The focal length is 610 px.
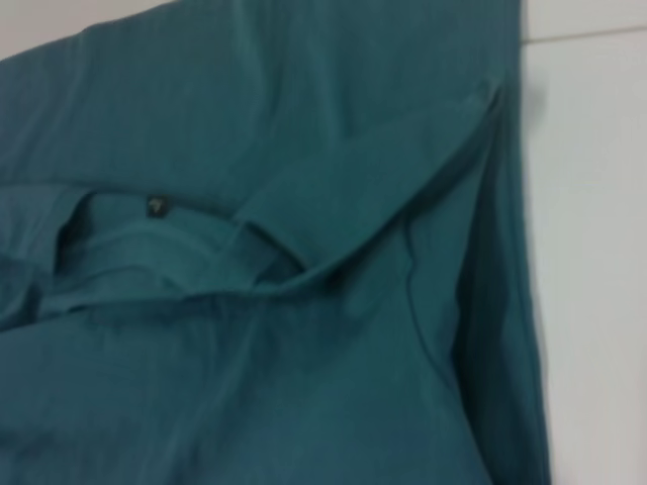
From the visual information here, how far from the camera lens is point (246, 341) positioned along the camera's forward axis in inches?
13.06

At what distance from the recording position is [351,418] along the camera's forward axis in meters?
0.290

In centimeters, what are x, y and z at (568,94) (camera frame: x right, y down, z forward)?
(12.5, -7.9, 32.3)

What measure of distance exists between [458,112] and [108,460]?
0.268m

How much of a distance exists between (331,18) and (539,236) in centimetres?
21.7

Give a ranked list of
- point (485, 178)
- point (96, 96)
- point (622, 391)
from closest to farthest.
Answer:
point (622, 391), point (485, 178), point (96, 96)

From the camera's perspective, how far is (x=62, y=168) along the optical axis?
0.464 metres

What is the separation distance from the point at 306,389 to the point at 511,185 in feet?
0.480

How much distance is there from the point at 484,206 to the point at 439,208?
0.078 feet

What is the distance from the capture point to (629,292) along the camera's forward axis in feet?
0.886

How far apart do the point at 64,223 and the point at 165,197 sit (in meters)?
0.073

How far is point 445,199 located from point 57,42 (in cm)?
41.0

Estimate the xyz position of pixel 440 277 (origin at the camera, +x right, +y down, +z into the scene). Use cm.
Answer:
(5.5, 1.6, 30.5)

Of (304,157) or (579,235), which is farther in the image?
(304,157)

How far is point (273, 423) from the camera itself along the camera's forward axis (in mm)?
307

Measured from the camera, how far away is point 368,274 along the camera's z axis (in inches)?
12.68

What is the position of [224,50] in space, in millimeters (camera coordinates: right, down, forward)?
(-77, -144, 452)

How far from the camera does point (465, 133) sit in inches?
12.72

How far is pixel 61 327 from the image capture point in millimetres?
390

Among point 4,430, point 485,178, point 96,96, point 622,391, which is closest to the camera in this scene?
point 622,391

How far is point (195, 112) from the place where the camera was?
0.436 m

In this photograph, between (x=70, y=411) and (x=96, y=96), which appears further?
(x=96, y=96)

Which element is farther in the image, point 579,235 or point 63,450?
point 63,450
